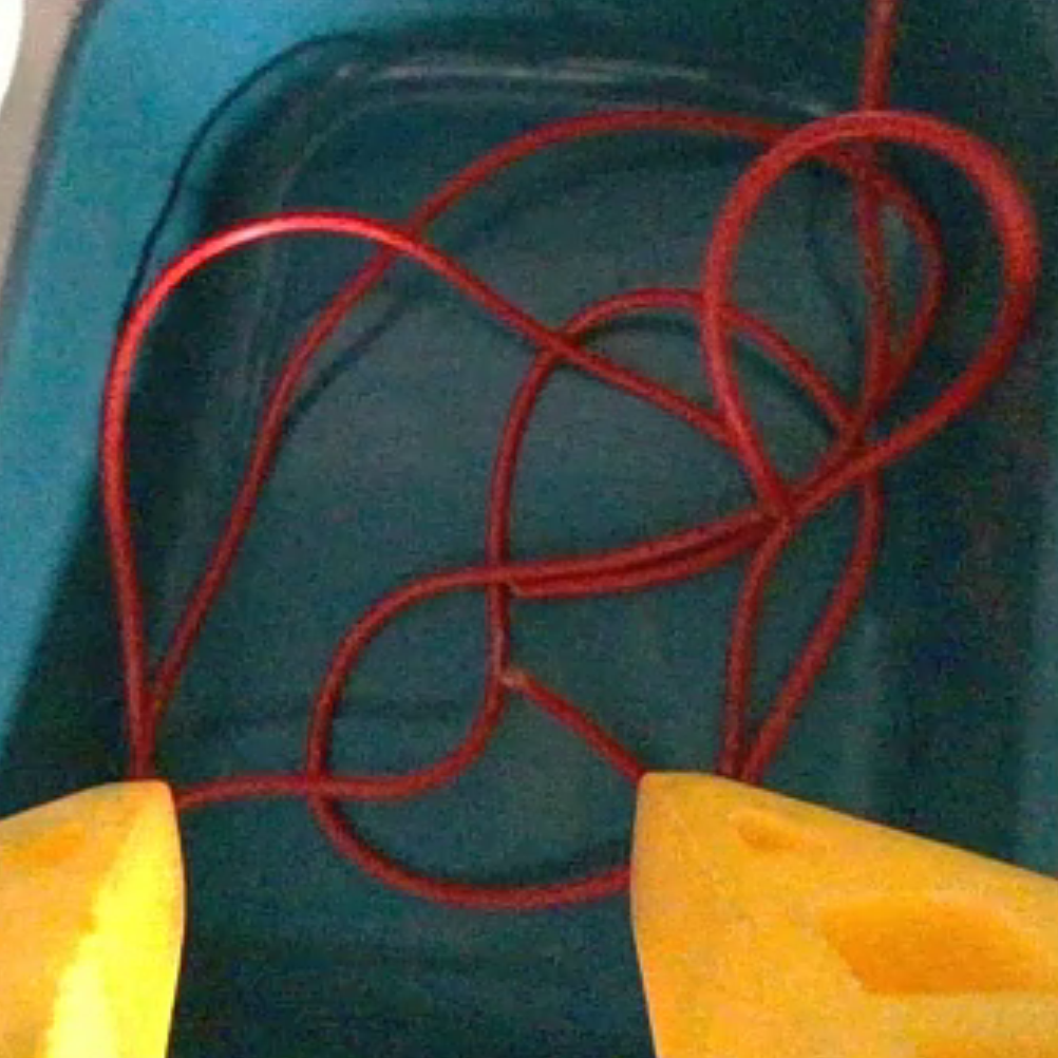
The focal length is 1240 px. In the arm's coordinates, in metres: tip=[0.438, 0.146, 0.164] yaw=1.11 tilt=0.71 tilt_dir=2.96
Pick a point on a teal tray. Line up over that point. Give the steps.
Teal tray: at (365, 7)
Where the gripper would land: (573, 742)
Error right in the image ≈ -0.032 m
Error up in the image ≈ 0.141 m
Image right, in the arm's axes = (cos(yaw), sin(yaw)) = (cos(1.11), sin(1.11)) = (0.445, 0.896)
Image up, in the arm's axes = (-sin(yaw), cos(yaw)) = (-0.896, 0.445)
Move = error right * image right + error up * image up = -0.032 * (0.445, 0.896) + 0.141 * (-0.896, 0.445) = (-0.141, 0.034) m
New position = tip + move = (0.438, 0.146) + (-0.141, 0.034) = (0.297, 0.180) m
Length of the move = sqrt((-0.141)^2 + 0.034^2) = 0.145 m
Already lined up (within 0.02 m)? 0.145 >= 0.02, so no
